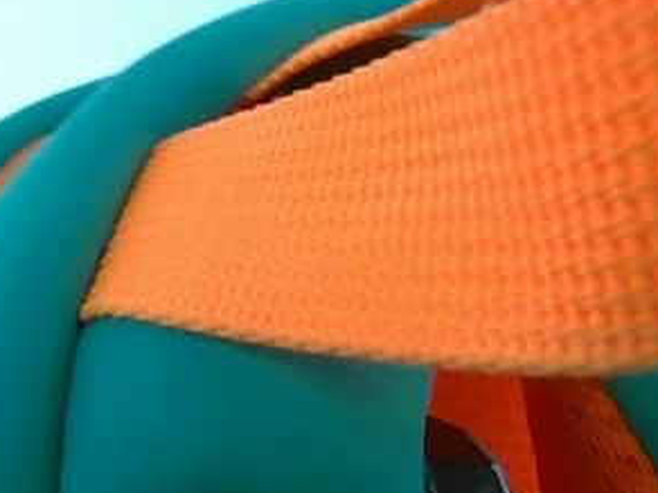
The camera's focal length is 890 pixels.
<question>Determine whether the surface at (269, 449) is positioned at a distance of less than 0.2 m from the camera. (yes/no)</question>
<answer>yes</answer>
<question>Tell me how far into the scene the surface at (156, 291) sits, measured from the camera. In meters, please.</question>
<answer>0.073 m</answer>
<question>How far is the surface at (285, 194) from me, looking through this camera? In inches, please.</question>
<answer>2.6 in</answer>
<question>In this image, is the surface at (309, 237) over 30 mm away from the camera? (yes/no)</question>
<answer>yes</answer>
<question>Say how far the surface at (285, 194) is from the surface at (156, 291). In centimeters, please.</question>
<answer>1.5 cm</answer>
